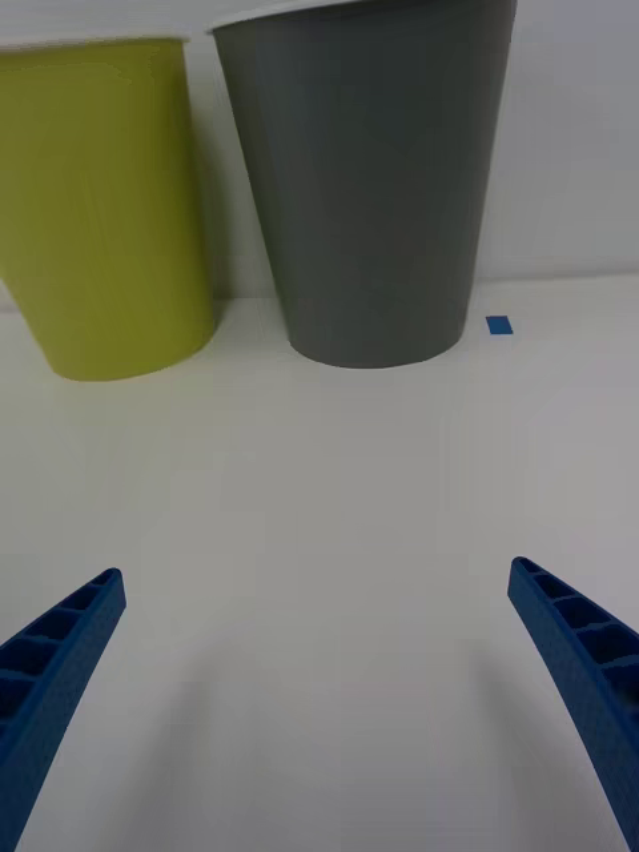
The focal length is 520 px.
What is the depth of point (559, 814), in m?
0.164
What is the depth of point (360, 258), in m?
0.356
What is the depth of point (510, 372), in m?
0.386
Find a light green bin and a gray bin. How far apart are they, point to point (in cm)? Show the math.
Light green bin: pixel (108, 199), depth ≈ 35.7 cm
Gray bin: pixel (365, 185), depth ≈ 32.4 cm
Gap in the image plane ≈ 17.4 cm
Depth gap = 35.7 - 32.4 = 3.3 cm
Straight-line distance = √(gap in the image plane² + depth gap²) = √(17.4² + 3.3²) = 17.7 cm
